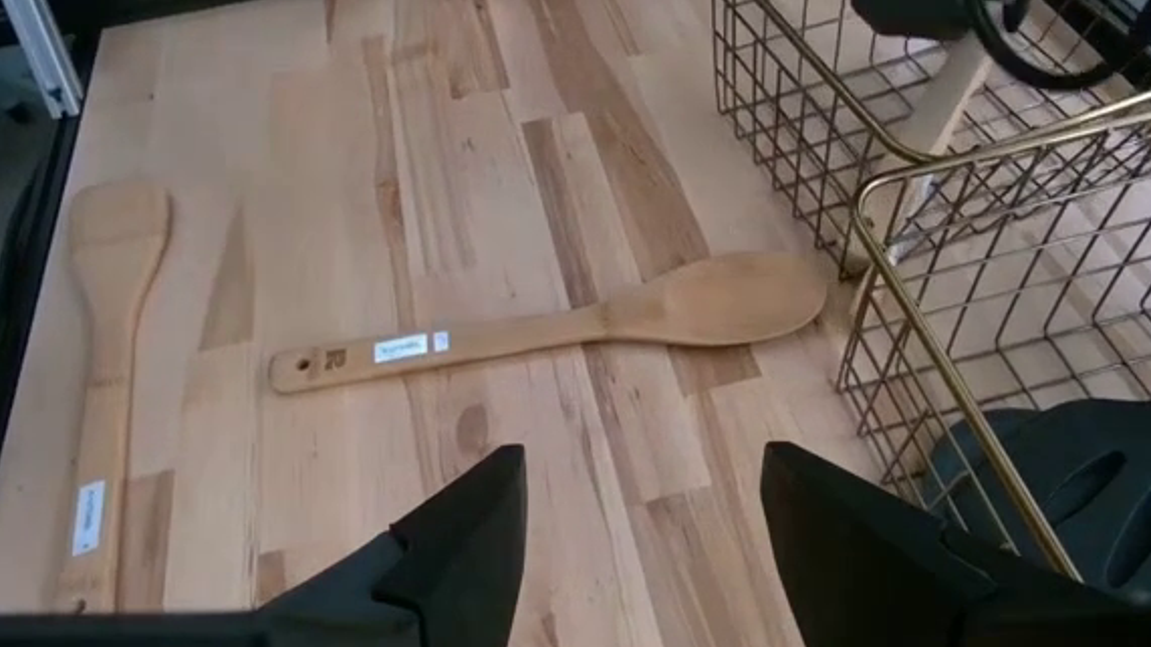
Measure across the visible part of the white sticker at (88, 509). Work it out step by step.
Real size ≈ 3.3 cm
Opposite edges: (85, 550), (91, 484)
Size in the image = √((91 − 85)² + (550 − 484)²) = 66 px
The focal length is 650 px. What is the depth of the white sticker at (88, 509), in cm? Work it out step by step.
Distance = focal length × real size ÷ size in the image = 650 × 3.3 ÷ 66 = 32.5 cm
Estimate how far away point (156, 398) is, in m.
0.35
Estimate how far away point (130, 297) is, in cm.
38.7
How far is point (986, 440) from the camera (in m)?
0.19
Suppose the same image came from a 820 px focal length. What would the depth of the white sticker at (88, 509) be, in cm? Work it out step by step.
Distance = focal length × real size ÷ size in the image = 820 × 3.3 ÷ 66 = 41.0 cm
